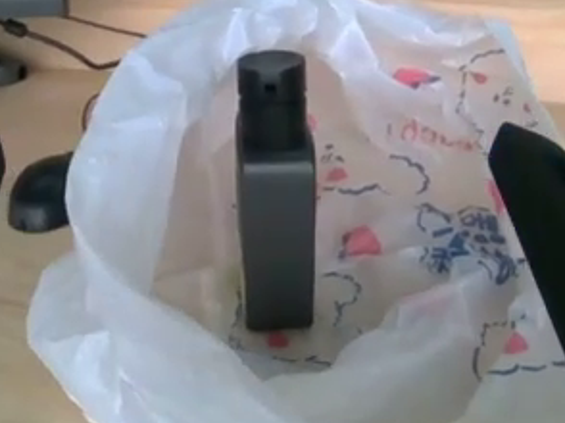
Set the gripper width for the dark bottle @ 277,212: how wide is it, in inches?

1.4 in

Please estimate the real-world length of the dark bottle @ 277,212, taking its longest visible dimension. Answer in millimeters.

138 mm

